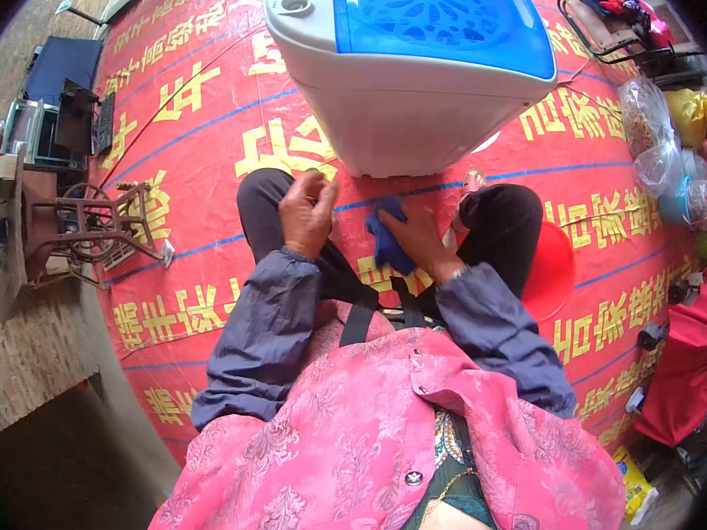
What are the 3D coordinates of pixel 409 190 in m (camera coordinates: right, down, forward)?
(0.211, -0.280, 0.986)

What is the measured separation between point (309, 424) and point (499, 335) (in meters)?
0.241

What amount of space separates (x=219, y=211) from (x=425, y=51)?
38.80 inches

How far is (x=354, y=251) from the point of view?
0.970m

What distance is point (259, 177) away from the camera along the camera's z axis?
463 millimetres

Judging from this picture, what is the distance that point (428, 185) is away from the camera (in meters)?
0.961

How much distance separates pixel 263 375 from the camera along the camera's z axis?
0.308 m

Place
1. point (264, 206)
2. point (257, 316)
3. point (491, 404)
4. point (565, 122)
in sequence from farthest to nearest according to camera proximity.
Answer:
1. point (565, 122)
2. point (264, 206)
3. point (257, 316)
4. point (491, 404)

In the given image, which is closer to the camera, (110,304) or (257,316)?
(257,316)

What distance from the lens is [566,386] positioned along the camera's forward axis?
20.8 centimetres

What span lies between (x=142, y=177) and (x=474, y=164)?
1503mm

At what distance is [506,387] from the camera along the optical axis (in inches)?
7.55

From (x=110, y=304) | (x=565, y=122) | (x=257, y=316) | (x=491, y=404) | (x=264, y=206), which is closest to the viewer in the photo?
(x=491, y=404)

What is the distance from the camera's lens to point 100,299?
3.649ft

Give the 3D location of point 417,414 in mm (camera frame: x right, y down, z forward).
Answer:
(50, 117, 186)

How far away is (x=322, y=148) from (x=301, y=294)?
0.754m

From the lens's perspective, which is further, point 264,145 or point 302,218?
point 264,145

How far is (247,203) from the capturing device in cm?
46.6

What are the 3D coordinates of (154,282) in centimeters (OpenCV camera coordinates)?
(-95.4, 8.1, 105.2)

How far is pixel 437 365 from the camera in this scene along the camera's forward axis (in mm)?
232

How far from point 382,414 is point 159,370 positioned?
1.524 meters

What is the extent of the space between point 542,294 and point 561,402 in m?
0.610

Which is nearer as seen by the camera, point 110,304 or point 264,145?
point 264,145
